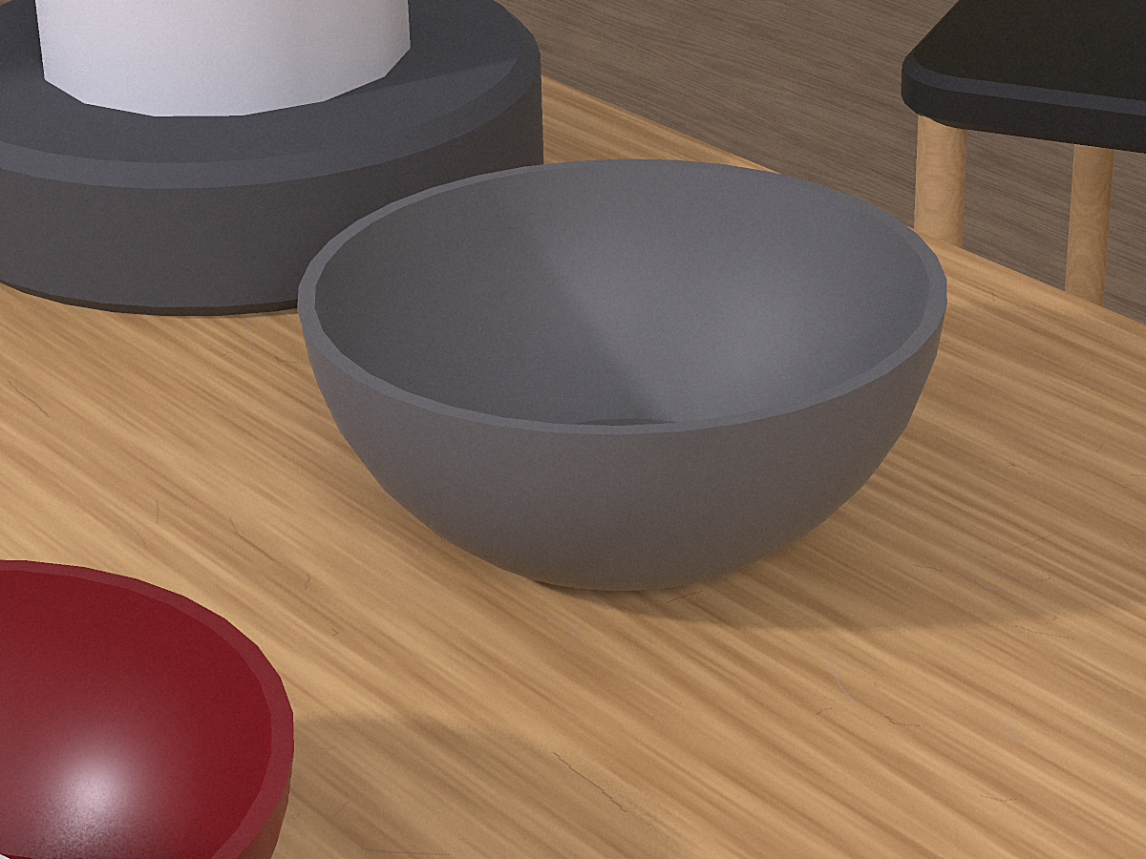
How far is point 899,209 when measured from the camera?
2.52 m

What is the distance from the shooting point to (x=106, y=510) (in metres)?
0.51

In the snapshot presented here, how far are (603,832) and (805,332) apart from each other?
0.13 metres

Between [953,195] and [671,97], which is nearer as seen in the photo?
[953,195]

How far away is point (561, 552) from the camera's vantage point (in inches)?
17.88

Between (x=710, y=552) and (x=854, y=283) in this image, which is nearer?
(x=710, y=552)

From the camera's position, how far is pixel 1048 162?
260.5 centimetres

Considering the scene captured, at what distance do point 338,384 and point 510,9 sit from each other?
8.552 feet

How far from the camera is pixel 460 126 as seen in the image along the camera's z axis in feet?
1.94

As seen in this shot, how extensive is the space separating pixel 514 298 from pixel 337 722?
11.3 cm

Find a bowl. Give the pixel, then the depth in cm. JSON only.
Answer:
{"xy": [623, 345], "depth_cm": 53.4}

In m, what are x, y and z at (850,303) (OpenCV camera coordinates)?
(0.051, -0.023, 0.513)

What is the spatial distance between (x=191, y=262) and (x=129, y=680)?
180mm

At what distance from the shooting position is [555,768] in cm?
43.6

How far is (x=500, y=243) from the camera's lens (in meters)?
0.53

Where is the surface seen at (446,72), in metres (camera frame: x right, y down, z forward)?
(-0.028, -0.079, 0.613)

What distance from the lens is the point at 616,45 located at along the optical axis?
2916mm

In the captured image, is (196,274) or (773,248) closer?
(773,248)
